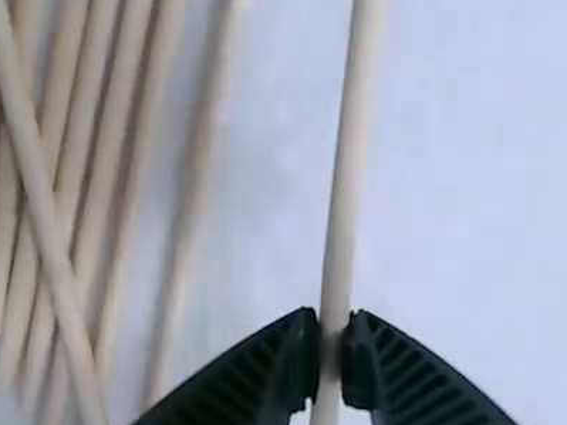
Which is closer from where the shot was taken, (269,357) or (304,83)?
(269,357)

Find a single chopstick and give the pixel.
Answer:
(357, 140)

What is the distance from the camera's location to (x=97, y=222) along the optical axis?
0.178 m

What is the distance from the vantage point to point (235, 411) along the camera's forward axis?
102 mm

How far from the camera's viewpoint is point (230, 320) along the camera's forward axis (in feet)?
0.612

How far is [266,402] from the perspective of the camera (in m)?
0.105

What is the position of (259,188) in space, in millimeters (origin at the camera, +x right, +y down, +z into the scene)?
(-7, -7, 180)

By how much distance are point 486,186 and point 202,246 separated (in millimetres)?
85

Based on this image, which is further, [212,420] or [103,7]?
[103,7]

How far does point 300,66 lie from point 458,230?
67 mm

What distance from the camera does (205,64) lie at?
17.3cm

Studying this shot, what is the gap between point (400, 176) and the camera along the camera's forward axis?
18.4 centimetres

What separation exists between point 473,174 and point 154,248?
0.094 metres

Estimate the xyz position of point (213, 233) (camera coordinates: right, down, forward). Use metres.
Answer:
(-0.019, 0.006, 0.181)

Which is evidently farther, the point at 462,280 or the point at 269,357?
the point at 462,280

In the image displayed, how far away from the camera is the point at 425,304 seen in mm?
192

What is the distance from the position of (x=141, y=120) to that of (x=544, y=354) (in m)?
0.141

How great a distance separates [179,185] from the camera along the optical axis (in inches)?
7.01
